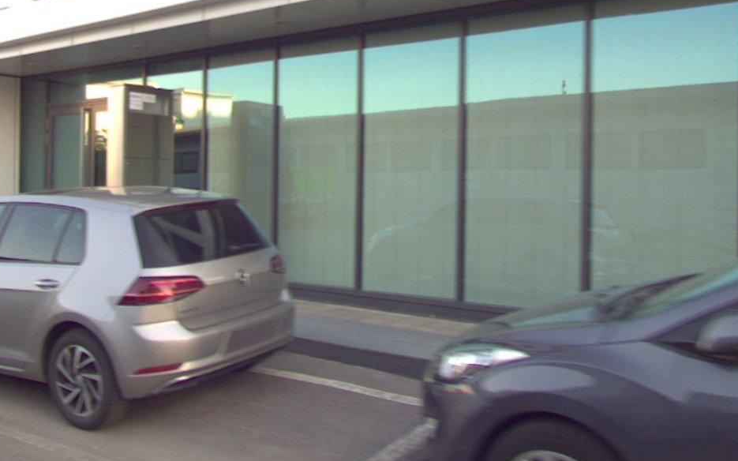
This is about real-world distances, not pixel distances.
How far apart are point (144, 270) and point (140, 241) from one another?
0.21 m

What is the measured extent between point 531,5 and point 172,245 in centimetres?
466

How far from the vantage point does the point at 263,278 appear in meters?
5.27

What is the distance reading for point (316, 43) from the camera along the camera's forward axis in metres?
10.3

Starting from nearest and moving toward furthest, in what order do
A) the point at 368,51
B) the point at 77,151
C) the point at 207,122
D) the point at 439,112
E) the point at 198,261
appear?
the point at 198,261
the point at 368,51
the point at 207,122
the point at 77,151
the point at 439,112

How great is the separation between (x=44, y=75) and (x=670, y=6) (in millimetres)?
9778

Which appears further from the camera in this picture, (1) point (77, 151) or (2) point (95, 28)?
(1) point (77, 151)

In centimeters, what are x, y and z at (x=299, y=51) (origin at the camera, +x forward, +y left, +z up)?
(1067, 96, 239)

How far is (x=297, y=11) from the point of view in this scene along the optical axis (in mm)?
8468

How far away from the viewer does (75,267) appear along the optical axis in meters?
4.83

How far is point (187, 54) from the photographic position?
1083cm

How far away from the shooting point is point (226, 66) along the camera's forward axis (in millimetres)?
11943

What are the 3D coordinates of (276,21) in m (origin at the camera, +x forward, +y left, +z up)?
(9.01, 1.08, 2.37)

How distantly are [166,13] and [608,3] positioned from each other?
16.4 ft

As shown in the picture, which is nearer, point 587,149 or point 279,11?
point 587,149

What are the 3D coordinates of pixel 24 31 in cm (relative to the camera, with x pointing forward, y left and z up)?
(1059, 489, 273)

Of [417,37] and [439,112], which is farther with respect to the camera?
[439,112]

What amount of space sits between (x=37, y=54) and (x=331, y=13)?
17.2ft

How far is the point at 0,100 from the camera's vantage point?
1299 centimetres

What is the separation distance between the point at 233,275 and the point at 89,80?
9.89 m

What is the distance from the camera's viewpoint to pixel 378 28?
9.00 metres

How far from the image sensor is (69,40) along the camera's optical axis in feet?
33.9

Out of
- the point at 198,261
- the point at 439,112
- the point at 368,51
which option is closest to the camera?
the point at 198,261
